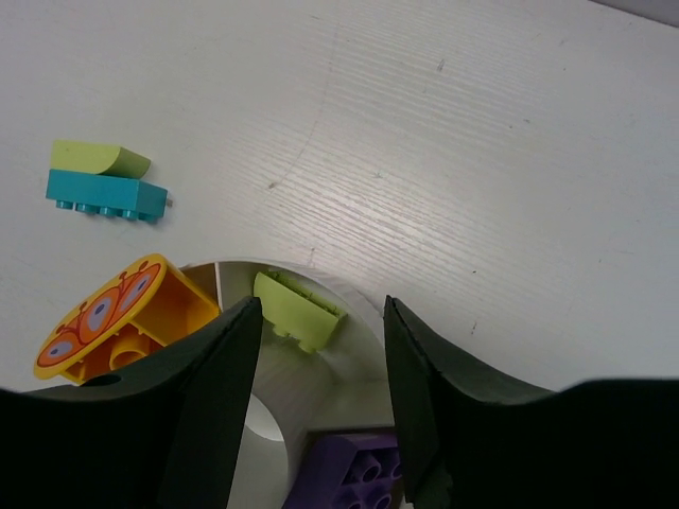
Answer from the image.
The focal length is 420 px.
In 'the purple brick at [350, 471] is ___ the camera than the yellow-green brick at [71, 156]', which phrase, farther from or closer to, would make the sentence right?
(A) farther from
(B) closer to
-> (B) closer to
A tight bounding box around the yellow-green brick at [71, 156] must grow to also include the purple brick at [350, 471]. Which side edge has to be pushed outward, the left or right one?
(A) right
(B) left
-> (A) right
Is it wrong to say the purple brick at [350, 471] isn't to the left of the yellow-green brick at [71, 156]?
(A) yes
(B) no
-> (B) no
